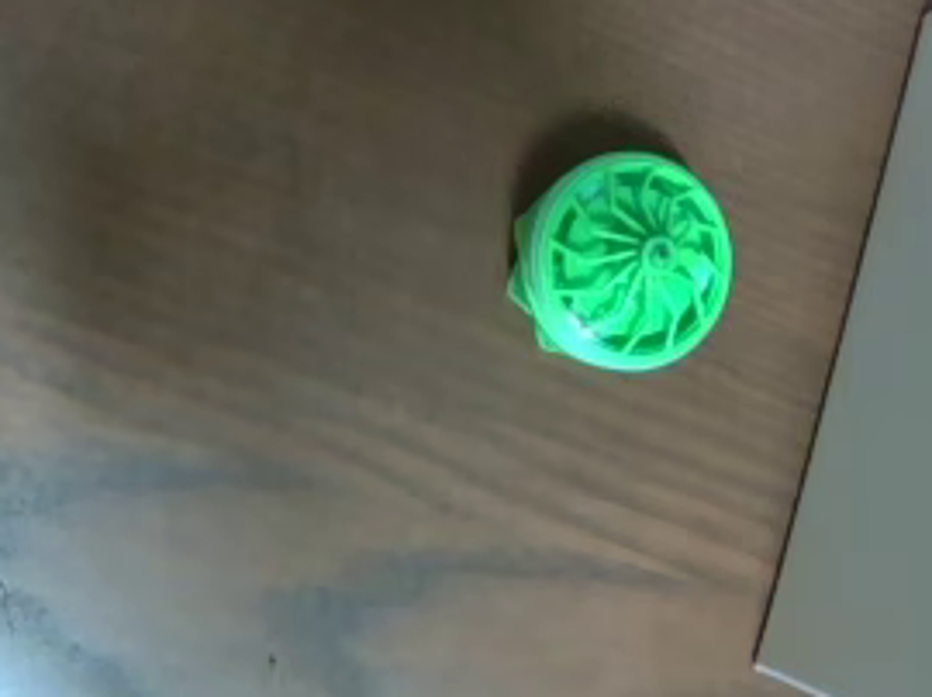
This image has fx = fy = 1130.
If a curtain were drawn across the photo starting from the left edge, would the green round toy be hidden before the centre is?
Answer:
No.
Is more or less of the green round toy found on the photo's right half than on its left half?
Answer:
More.
